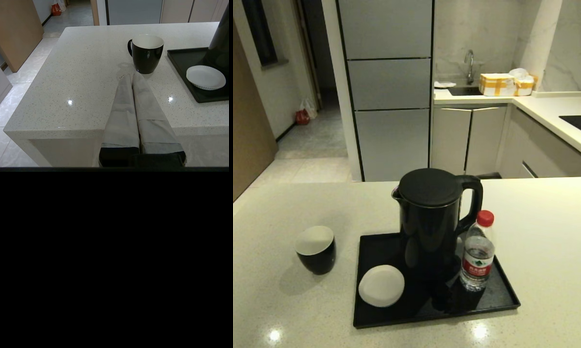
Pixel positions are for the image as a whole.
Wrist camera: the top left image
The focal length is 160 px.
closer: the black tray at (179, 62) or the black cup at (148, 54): The black cup.
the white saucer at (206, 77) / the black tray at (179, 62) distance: 100 mm.
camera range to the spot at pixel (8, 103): 1528 mm.
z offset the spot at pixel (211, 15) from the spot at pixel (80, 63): 1341 mm.
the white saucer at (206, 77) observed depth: 445 mm.
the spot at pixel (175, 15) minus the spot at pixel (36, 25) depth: -683 mm.
